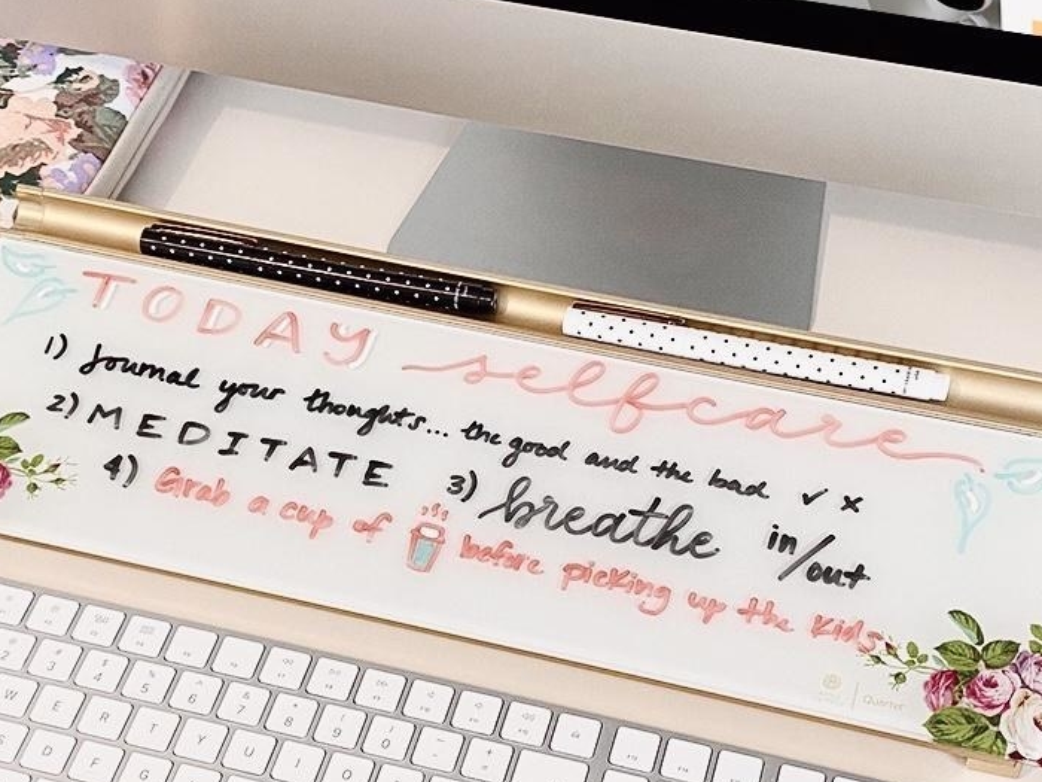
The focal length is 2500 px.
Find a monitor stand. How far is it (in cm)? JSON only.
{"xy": [622, 222], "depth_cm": 110.4}
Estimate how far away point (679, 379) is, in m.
1.00
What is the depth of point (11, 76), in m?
1.16
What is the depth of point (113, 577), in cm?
100.9
